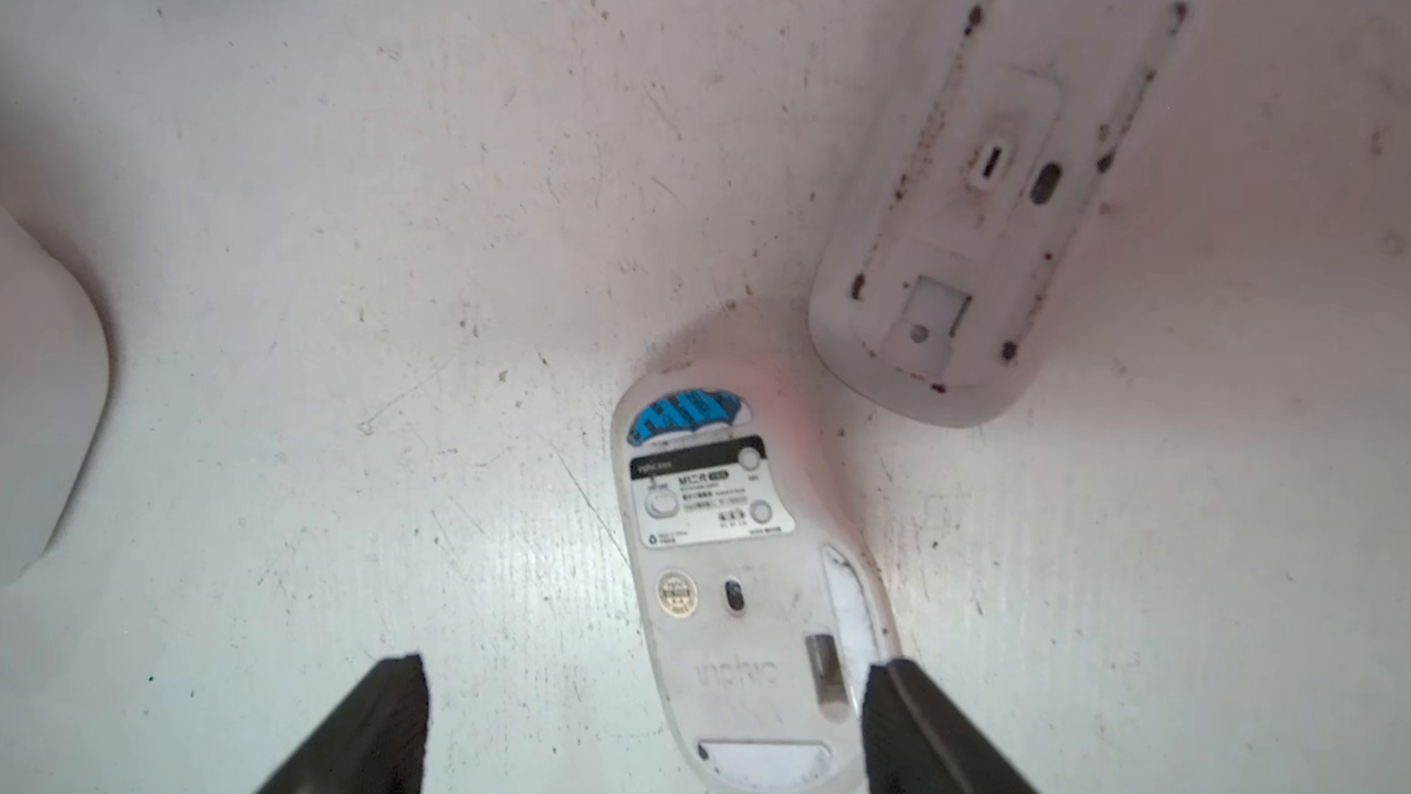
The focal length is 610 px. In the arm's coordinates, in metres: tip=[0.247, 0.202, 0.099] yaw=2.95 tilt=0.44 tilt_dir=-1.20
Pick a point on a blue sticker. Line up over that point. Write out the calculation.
Blue sticker: at (683, 410)
Going straight down, the gripper lands at: (720, 539)
Gap right in the image ~ -0.010 m
Gap up in the image ~ 0.030 m
Image right, in the arm's axes = (cos(yaw), sin(yaw)) = (cos(2.95), sin(2.95)) = (-0.982, 0.190)
Image up, in the arm's axes = (-sin(yaw), cos(yaw)) = (-0.190, -0.982)
Move = gap right * image right + gap up * image up = -0.010 * (-0.982, 0.190) + 0.030 * (-0.190, -0.982) = (0.004, -0.031) m
Goal = tip + move = (0.247, 0.202) + (0.004, -0.031) = (0.251, 0.171) m
Length of the move = sqrt(0.004**2 + (-0.031)**2) = 0.031 m
Lined up before moving (within 0.02 m)? 0.031 >= 0.02, so no
